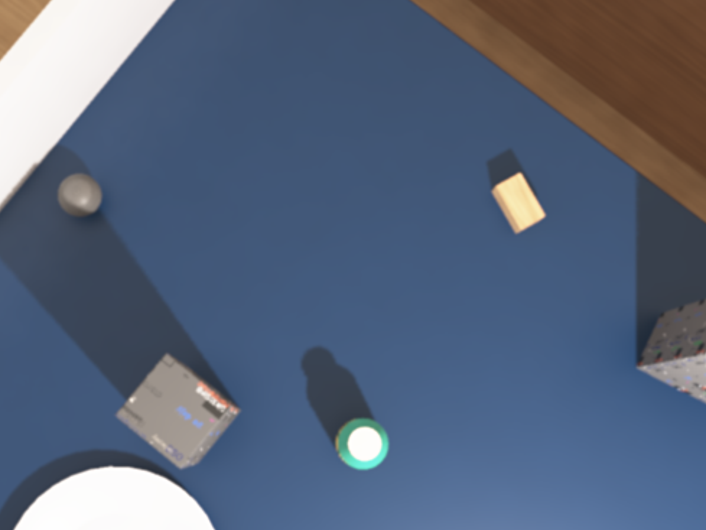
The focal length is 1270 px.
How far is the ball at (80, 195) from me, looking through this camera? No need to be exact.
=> That's 126 centimetres.
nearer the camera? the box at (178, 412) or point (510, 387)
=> The box at (178, 412) is closer.
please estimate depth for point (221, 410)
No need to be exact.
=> 109 centimetres.
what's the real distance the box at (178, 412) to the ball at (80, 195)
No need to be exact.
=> roughly 29 centimetres
